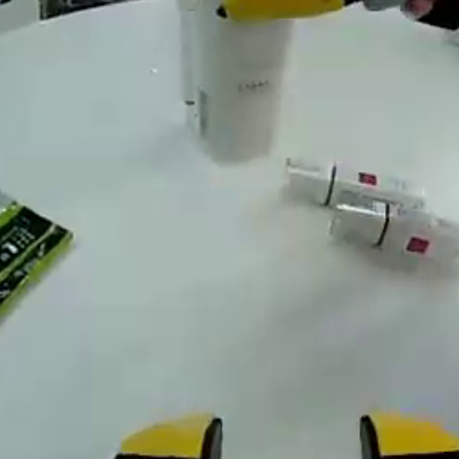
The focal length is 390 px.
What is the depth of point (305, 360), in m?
0.229
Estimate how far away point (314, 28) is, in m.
0.743
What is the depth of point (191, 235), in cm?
28.8
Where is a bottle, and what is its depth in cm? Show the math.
Location: (324, 184)
Endpoints: (286, 180), (423, 196)
Span in pixels = √((423 - 286)² + (196 - 180)²) = 138 px
True span ≈ 11.8 cm
Distance from the camera = focal length · true span / span in pixels = 390 · 11.8 / 138 = 33.3 cm
